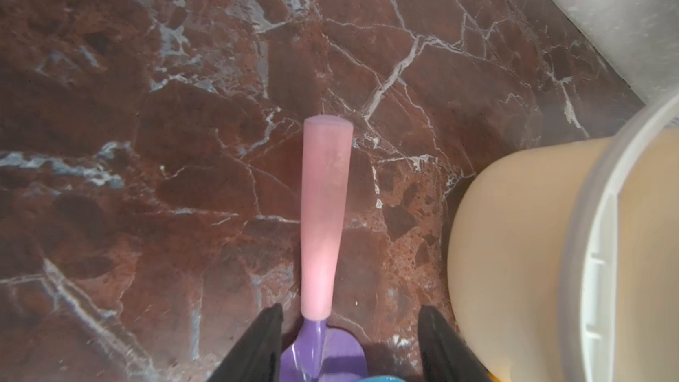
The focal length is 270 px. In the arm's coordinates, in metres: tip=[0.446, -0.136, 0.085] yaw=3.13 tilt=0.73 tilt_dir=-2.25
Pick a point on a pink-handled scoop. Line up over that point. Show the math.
Pink-handled scoop: pixel (322, 363)
Spot straight below the gripper: (289, 268)
Error right in the picture: about 0.021 m
Error up in the picture: about -0.055 m
Picture right, in the arm's axes = (cos(yaw), sin(yaw)) = (cos(3.13), sin(3.13)) = (-1.000, 0.012)
Picture up, in the arm's axes = (-sin(yaw), cos(yaw)) = (-0.012, -1.000)
Move = error right * picture right + error up * picture up = 0.021 * (-1.000, 0.012) + (-0.055) * (-0.012, -1.000) = (-0.020, 0.055) m
Target = tip + move = (0.446, -0.136) + (-0.020, 0.055) = (0.426, -0.081) m
Distance to move = sqrt((-0.020)^2 + 0.055^2) = 0.059 m
Already lined up (within 0.02 m)? 0.059 >= 0.02, so no
